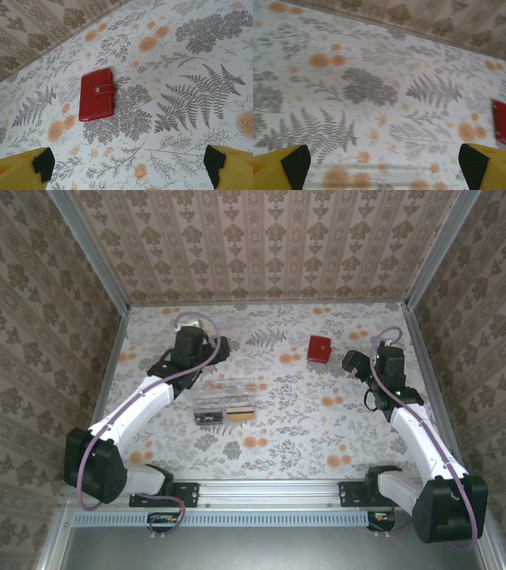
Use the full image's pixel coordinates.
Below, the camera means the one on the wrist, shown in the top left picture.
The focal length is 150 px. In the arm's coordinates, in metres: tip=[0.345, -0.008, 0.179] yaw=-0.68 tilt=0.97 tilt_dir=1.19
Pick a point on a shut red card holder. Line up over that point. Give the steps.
Shut red card holder: at (97, 95)
Going straight down, the gripper lands at: (173, 164)
Gap right in the image ≈ -0.127 m
Gap up in the image ≈ 0.131 m
Image right, in the arm's axes = (cos(yaw), sin(yaw)) = (cos(-0.68), sin(-0.68)) = (0.778, -0.629)
Image up, in the arm's axes = (-sin(yaw), cos(yaw)) = (0.629, 0.778)
Move = gap right × image right + gap up × image up = -0.127 × (0.778, -0.629) + 0.131 × (0.629, 0.778) = (-0.016, 0.182) m
Goal = tip + move = (0.345, -0.008) + (-0.016, 0.182) = (0.329, 0.174) m
Distance to move = √((-0.016)² + 0.182²) = 0.183 m
Lined up to begin with (within 0.02 m)? 0.183 ≥ 0.02, so no
